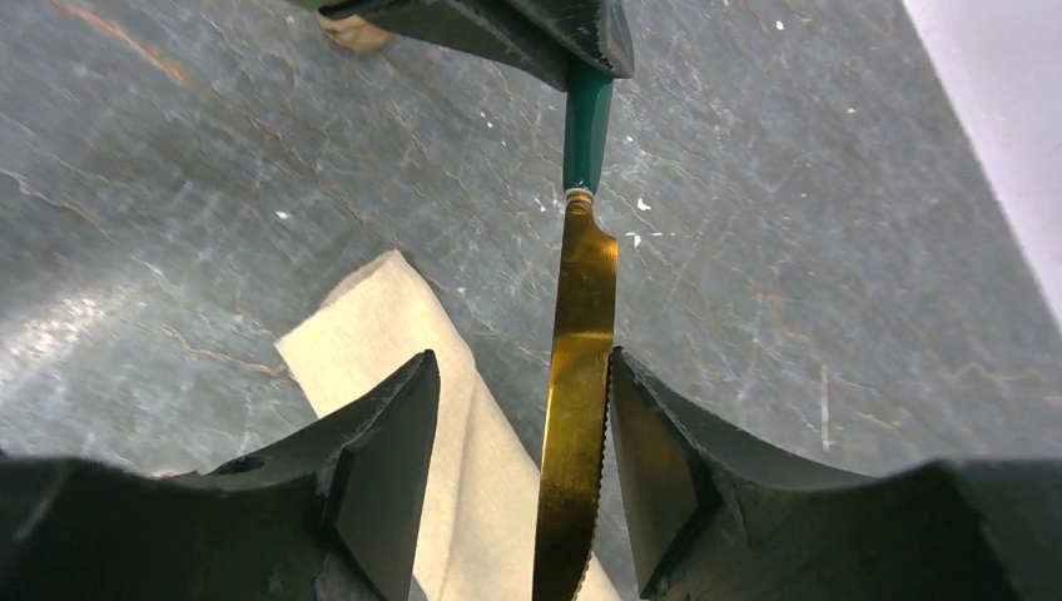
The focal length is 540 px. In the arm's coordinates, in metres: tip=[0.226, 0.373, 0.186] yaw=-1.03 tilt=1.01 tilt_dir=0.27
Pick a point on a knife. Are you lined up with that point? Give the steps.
Knife: at (581, 351)
Where the gripper would land if it went straight down: (522, 363)
Error right in the image ≈ 0.008 m
Error up in the image ≈ 0.003 m
Image right, in the arm's axes = (cos(yaw), sin(yaw)) = (cos(-1.03), sin(-1.03)) = (0.515, -0.857)
Image up, in the arm's axes = (-sin(yaw), cos(yaw)) = (0.857, 0.515)
Move = error right * image right + error up * image up = 0.008 * (0.515, -0.857) + 0.003 * (0.857, 0.515) = (0.007, -0.005) m
Target = tip + move = (0.226, 0.373) + (0.007, -0.005) = (0.233, 0.368) m
Length of the move = sqrt(0.007^2 + (-0.005)^2) = 0.009 m
Lined up (within 0.02 m)? 0.009 < 0.02, so yes
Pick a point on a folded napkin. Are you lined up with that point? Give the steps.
Folded napkin: at (375, 326)
Where the gripper would land if it went straight down: (522, 363)
Error right in the image ≈ -0.021 m
Error up in the image ≈ 0.013 m
Image right, in the arm's axes = (cos(yaw), sin(yaw)) = (cos(-1.03), sin(-1.03)) = (0.515, -0.857)
Image up, in the arm's axes = (-sin(yaw), cos(yaw)) = (0.857, 0.515)
Move = error right * image right + error up * image up = -0.021 * (0.515, -0.857) + 0.013 * (0.857, 0.515) = (0.000, 0.025) m
Target = tip + move = (0.226, 0.373) + (0.000, 0.025) = (0.226, 0.398) m
Length of the move = sqrt(0.000^2 + 0.025^2) = 0.025 m
Lined up (within 0.02 m)? 0.025 >= 0.02, so no
